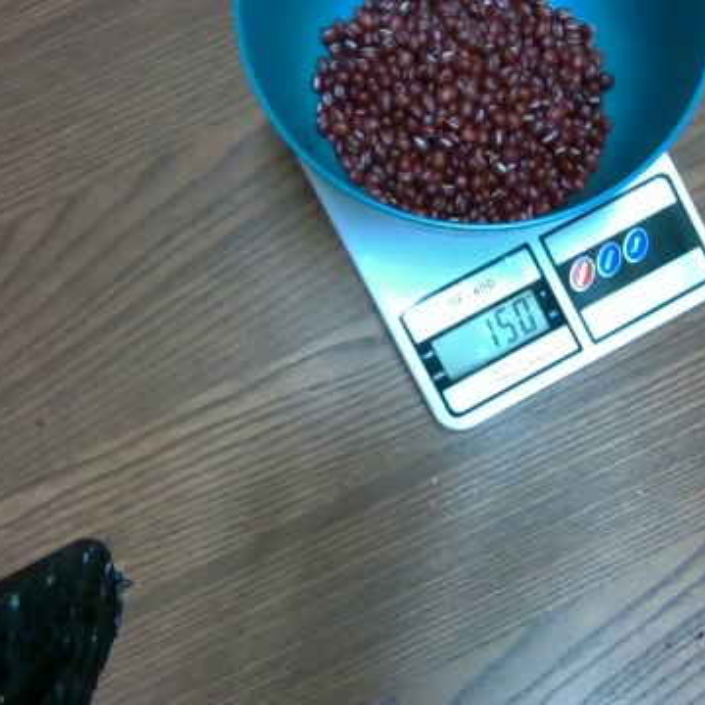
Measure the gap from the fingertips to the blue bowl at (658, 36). 23.8 cm
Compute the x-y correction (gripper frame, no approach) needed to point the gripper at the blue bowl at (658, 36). 9.0 cm to the right, then 7.5 cm up
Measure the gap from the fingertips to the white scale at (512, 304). 20.8 cm
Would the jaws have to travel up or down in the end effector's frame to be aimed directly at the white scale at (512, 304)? down
